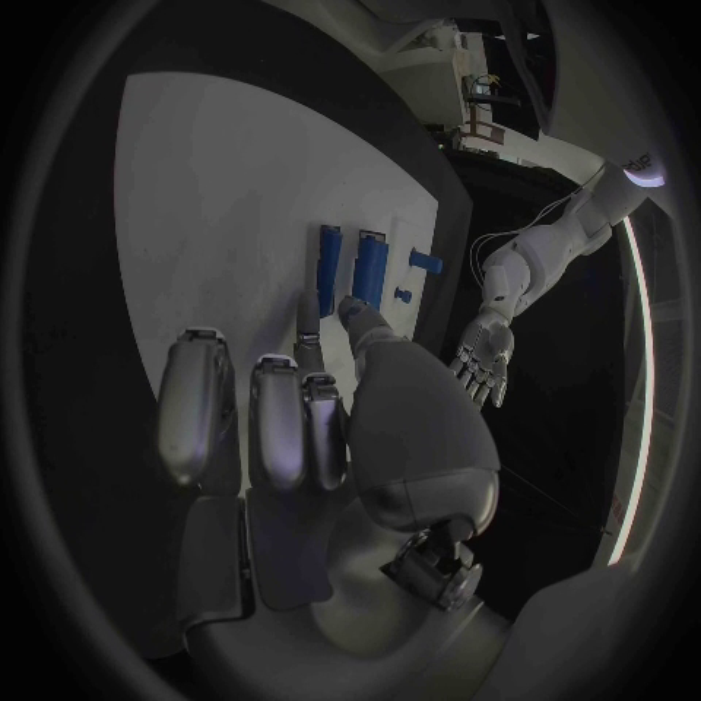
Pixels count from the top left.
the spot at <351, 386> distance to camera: 24.4 cm.
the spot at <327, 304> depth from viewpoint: 14.7 cm.
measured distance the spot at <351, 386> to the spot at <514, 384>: 73.7 cm.
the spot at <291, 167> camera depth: 10.4 cm.
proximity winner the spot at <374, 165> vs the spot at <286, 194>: The spot at <286, 194>.
